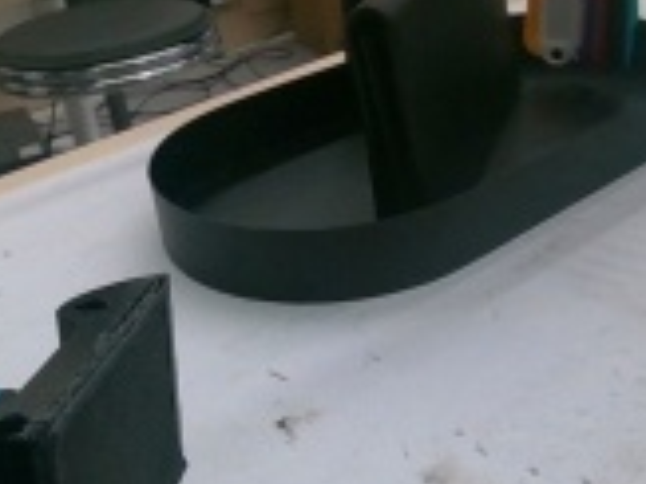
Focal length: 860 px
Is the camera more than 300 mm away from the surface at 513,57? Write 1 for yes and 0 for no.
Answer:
1
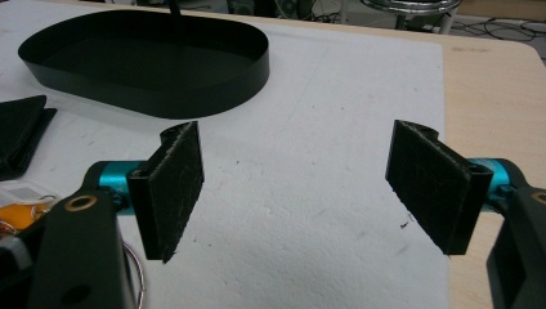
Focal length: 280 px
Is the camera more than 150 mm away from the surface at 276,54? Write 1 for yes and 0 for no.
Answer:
1
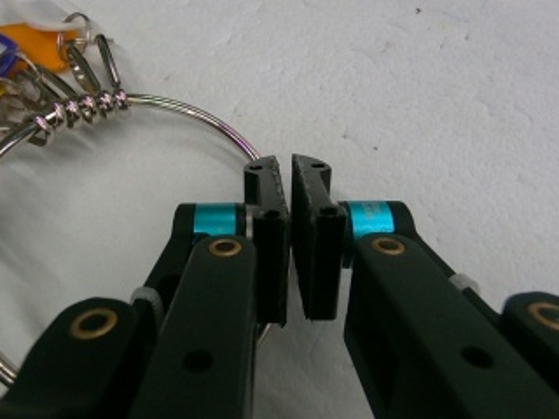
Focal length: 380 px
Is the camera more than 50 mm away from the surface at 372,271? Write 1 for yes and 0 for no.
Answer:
1
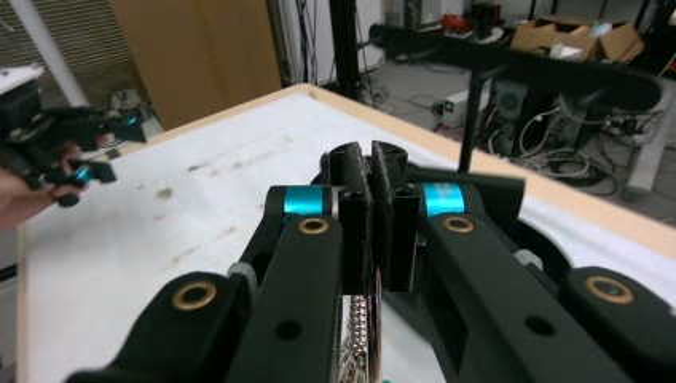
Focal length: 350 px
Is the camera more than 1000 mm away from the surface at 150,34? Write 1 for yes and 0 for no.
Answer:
1
